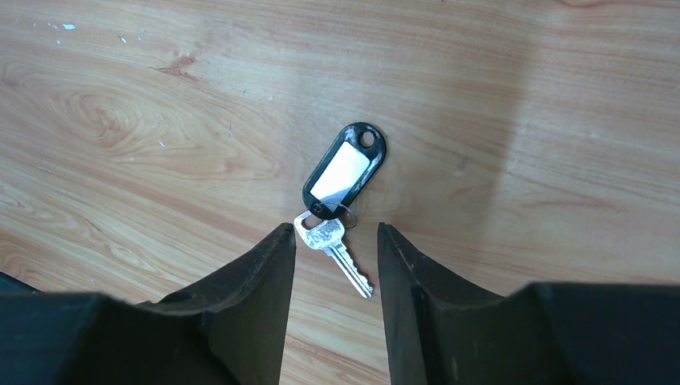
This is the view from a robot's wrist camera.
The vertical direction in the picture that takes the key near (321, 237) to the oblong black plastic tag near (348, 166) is up.
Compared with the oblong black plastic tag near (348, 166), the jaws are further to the left in the image.
